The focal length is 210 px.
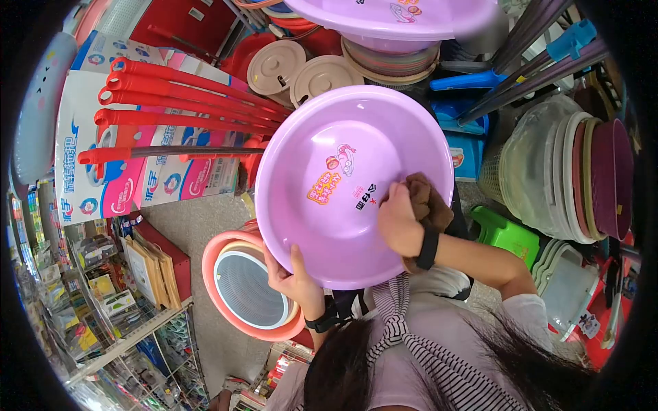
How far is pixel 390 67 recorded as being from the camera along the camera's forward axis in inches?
16.39

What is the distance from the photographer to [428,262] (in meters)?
0.261

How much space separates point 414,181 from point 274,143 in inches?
9.97

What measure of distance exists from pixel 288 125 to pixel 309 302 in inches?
10.11

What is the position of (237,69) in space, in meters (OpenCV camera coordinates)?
(-0.410, -0.611, 0.756)

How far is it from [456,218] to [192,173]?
2.584 feet

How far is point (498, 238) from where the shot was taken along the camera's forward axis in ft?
1.557

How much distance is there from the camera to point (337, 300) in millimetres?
343

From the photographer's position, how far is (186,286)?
3.581ft

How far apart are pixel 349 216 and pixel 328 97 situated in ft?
0.821

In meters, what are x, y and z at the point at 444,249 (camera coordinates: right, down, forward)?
(0.165, 0.066, 0.257)

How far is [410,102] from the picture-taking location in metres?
0.257

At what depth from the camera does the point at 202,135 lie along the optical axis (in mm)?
544

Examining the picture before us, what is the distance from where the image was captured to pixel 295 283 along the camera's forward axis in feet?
0.961

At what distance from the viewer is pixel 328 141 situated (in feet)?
1.219

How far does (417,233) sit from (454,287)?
0.678ft

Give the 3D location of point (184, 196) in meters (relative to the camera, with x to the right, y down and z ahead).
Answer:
(-0.510, -0.023, 0.624)

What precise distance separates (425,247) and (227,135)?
30.34 inches
